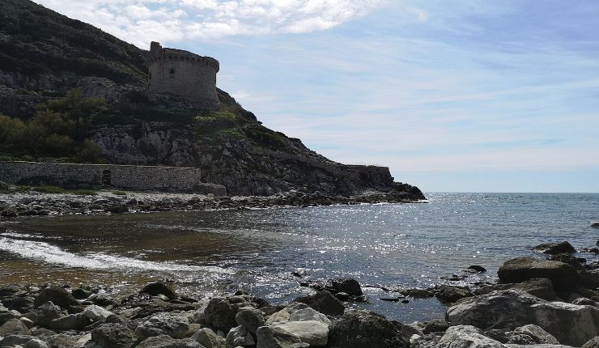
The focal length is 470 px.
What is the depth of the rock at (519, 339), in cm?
625.4
